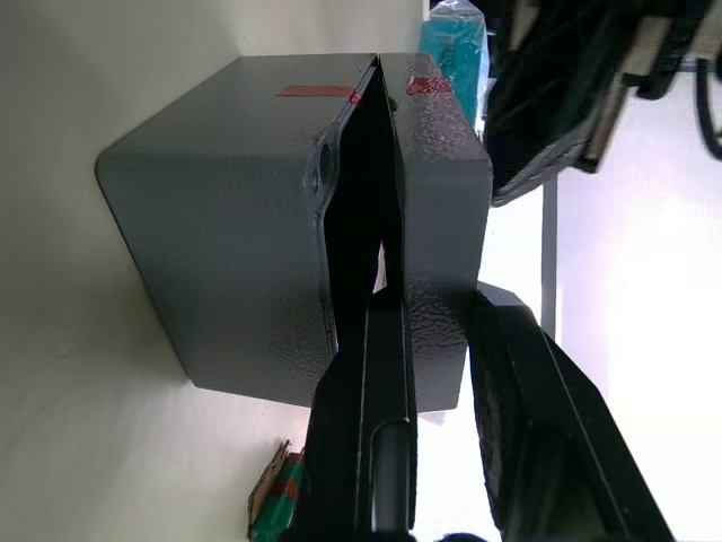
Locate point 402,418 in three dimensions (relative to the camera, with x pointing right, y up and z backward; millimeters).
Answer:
(6, -21, -62)

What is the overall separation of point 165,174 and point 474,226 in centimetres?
5.5

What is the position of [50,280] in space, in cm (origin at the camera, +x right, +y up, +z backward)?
(-5.1, -0.2, -7.2)

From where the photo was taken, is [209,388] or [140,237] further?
[209,388]

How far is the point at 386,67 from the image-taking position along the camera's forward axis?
13.2 cm

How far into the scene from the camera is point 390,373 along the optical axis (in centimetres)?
6.9

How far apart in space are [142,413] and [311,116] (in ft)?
0.248

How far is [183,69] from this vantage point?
0.102 meters

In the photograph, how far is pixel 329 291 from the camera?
90mm

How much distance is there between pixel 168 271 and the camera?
91 mm

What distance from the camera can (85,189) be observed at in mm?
78

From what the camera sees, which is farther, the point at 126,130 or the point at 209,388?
the point at 209,388

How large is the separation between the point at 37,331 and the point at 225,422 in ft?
0.260

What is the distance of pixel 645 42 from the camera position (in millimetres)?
122

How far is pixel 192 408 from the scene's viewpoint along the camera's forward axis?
120 mm

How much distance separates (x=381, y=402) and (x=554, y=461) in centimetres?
2.5

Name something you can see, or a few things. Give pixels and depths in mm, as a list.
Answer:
- box (226, 213): 78 mm
